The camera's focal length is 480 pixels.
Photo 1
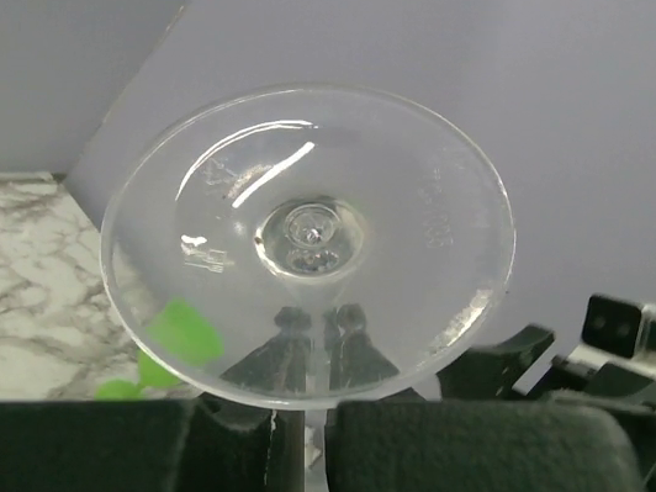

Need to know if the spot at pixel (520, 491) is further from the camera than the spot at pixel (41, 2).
No.
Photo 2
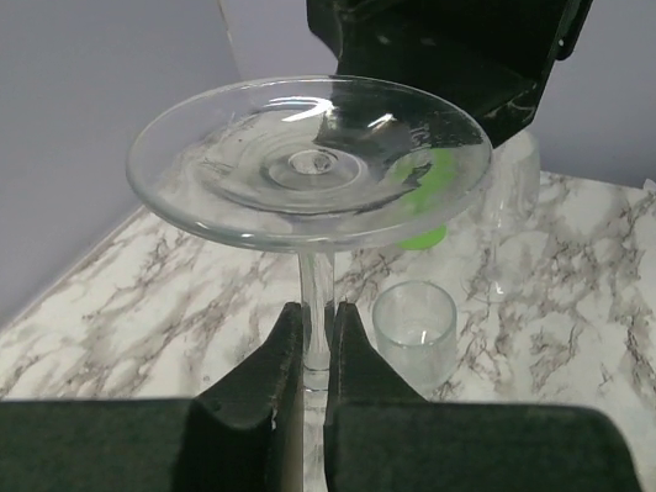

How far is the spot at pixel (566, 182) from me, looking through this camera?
63.1 cm.
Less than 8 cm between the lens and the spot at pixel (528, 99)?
No.
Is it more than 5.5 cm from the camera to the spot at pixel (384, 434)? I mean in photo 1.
No.
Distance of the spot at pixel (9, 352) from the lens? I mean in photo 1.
57.7 cm.
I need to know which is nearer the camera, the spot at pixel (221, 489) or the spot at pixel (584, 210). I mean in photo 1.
The spot at pixel (221, 489).
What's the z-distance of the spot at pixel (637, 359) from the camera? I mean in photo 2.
44.0 cm.
